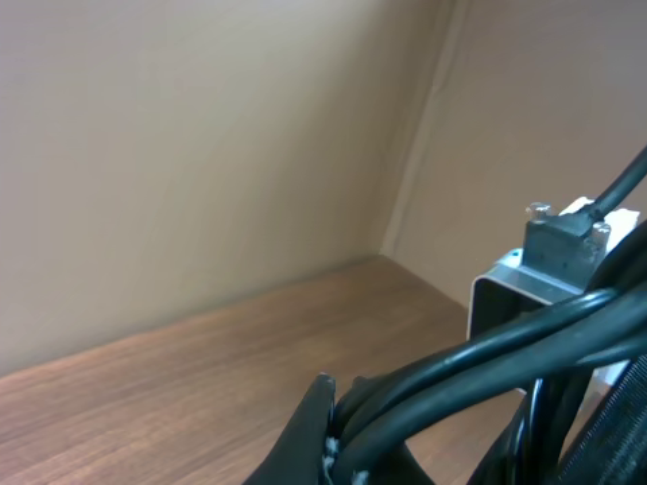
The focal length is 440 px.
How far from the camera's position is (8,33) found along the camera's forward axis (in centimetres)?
40.4

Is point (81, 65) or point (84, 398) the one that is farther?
point (84, 398)

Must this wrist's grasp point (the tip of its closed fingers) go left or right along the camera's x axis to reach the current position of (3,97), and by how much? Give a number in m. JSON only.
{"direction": "left", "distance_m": 0.304}

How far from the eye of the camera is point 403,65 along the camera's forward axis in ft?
2.48

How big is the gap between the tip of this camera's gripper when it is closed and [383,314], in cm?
71.1

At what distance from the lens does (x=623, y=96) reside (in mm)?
611

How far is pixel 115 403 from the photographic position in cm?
52.5

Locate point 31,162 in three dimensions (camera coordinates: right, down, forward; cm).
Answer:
(-30.0, -8.3, 46.4)

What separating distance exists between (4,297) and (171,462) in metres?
0.27

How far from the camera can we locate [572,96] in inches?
25.94

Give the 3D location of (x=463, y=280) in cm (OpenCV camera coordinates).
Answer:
(28.1, 7.7, 86.1)

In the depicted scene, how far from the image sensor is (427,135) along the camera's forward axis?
0.86 meters

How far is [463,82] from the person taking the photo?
782 millimetres

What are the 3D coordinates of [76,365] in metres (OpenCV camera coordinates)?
(-0.310, 0.155, 0.563)

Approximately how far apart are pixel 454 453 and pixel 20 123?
0.61 meters

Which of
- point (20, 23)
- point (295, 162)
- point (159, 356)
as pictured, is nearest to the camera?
point (20, 23)

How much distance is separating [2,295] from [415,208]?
0.70m

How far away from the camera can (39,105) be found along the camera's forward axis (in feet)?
1.46

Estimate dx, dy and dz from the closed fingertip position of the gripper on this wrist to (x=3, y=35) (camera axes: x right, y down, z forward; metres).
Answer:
(-0.289, -0.218, 0.307)

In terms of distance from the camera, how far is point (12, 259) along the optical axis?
497 millimetres

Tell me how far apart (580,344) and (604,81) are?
2.346 ft

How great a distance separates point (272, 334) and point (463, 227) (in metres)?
0.42

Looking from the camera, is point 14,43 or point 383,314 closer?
point 14,43

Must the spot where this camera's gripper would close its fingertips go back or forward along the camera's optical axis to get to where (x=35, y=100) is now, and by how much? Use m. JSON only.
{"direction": "forward", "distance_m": 0.346}

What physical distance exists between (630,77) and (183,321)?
750 millimetres

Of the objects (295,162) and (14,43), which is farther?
(295,162)

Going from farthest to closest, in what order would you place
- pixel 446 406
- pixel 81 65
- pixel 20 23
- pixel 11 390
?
pixel 11 390 → pixel 81 65 → pixel 20 23 → pixel 446 406
